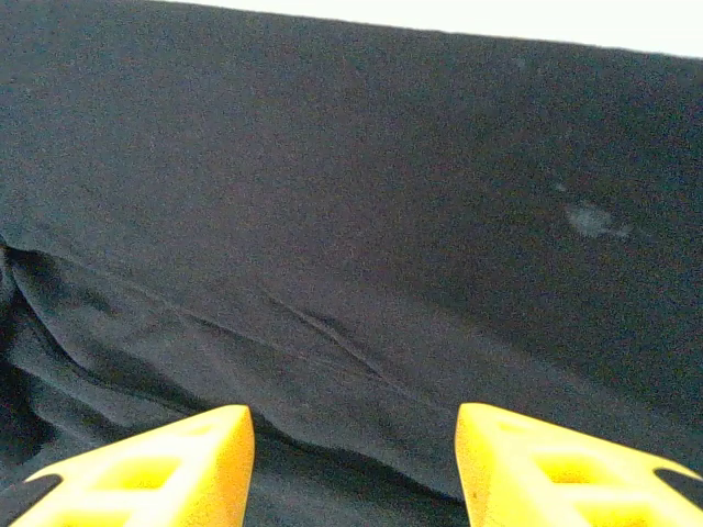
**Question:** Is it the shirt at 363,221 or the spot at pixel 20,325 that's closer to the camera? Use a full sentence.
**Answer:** Between the shirt at 363,221 and the spot at pixel 20,325, the one closer to the camera is the shirt at 363,221.

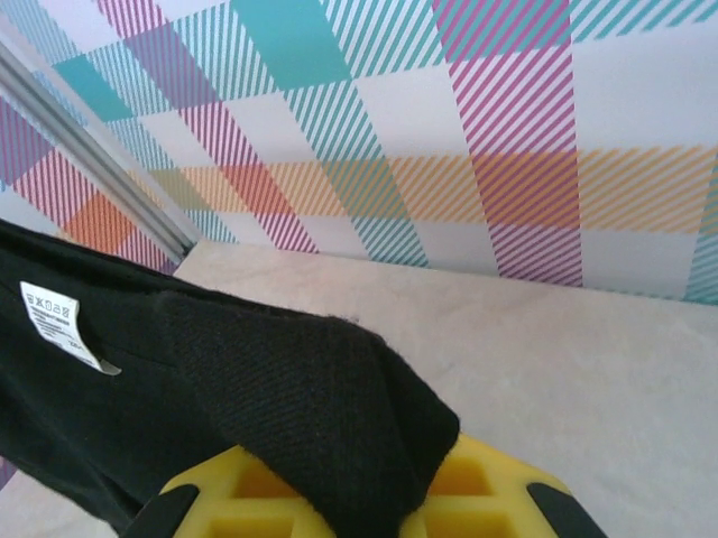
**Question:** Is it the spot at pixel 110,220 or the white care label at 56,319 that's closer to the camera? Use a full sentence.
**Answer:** Between the spot at pixel 110,220 and the white care label at 56,319, the one closer to the camera is the white care label at 56,319.

